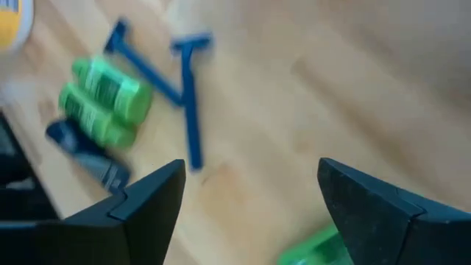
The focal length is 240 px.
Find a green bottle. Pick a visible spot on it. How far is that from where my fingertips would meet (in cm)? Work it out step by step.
Where the fingertips would meet: at (257, 172), depth ≈ 10.9 cm
Green bottle: at (110, 87), depth ≈ 22.2 cm
Forward = object depth − fingertip depth = 22.2 − 10.9 = 11.3 cm
Right of the fingertips ≈ -12.6 cm
Down from the fingertips ≈ -5.9 cm
Straight-line distance = √(forward² + right² + down²) = √(11.3² + (-12.6)² + (-5.9)²) = 17.9 cm
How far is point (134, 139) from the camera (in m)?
0.244
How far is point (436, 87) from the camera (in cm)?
14.3
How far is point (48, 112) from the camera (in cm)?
31.4
